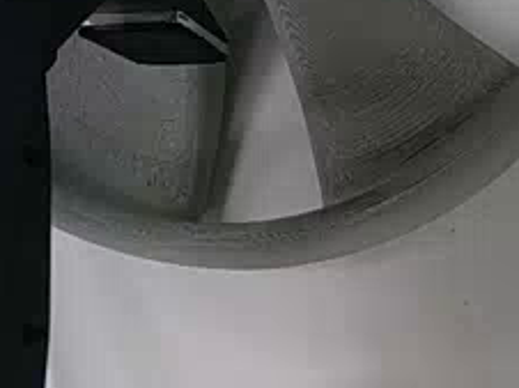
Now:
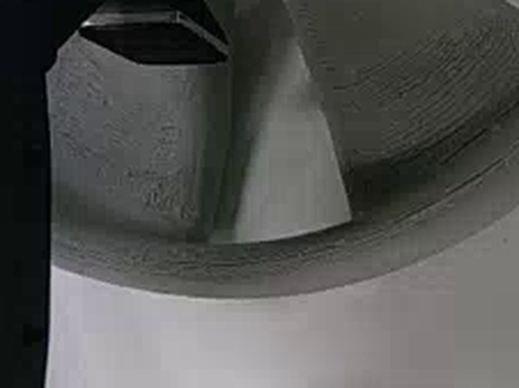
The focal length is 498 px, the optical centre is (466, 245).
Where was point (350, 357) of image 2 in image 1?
[318, 325]
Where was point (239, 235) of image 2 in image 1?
[227, 216]
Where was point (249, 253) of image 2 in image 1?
[234, 231]
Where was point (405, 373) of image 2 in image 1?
[364, 340]
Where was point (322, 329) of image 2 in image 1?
[295, 300]
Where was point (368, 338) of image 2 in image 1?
[334, 310]
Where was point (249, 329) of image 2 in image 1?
[232, 298]
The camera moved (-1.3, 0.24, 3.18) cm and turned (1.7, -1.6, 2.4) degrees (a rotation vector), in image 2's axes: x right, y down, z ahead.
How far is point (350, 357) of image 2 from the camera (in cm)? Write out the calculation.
In image 1: (318, 325)
Lens distortion: small
Without the rotation = (318, 325) rotated by (-1.7, 1.6, -2.4) degrees = (336, 345)
Shift in x = 336 - 350 = -14 px
Pixels from centre = 336 - 466 = -130 px
Depth = (focal length * move right - pixels from centre * move ahead) / shift = (498 * (-1.3) - (-130) * 3.18) / (-14) = (-647.4 - (-413.4)) / (-14) = -234 / (-14) = 16.7 cm
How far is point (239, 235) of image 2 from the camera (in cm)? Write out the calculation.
In image 1: (227, 216)
Lens distortion: small
Without the rotation = (227, 216) rotated by (-1.7, 1.6, -2.4) degrees = (243, 241)
Shift in y = 241 - 235 = 6 px, too small to triangulate
Depth by eye ≈ 17.7 cm
